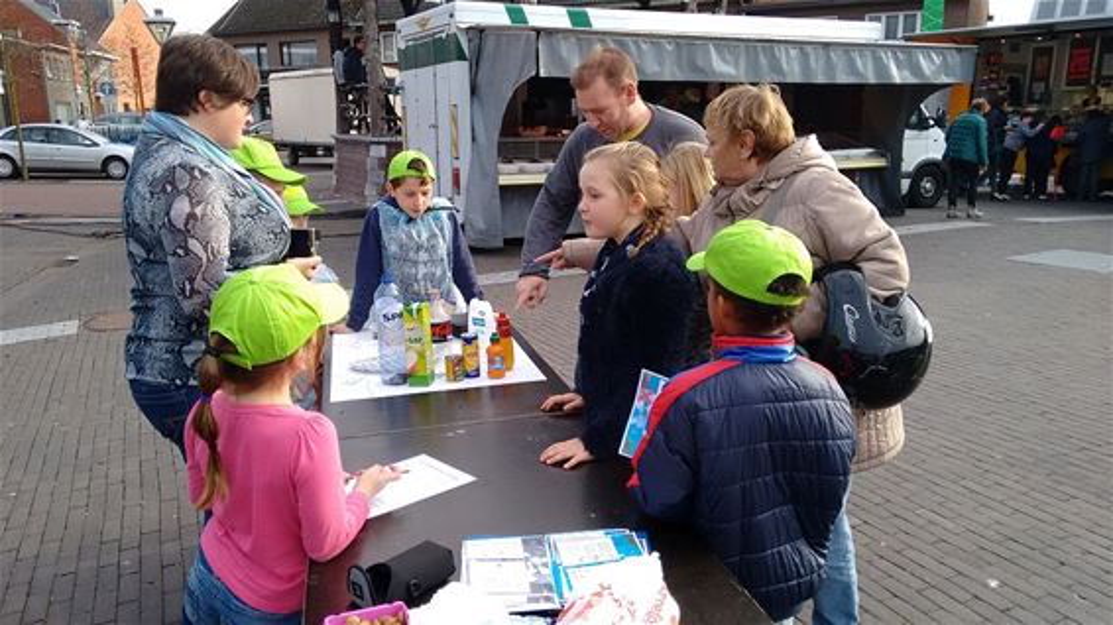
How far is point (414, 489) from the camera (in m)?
2.154
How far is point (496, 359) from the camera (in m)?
3.021
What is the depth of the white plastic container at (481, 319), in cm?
332.0
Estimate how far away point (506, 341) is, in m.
3.090
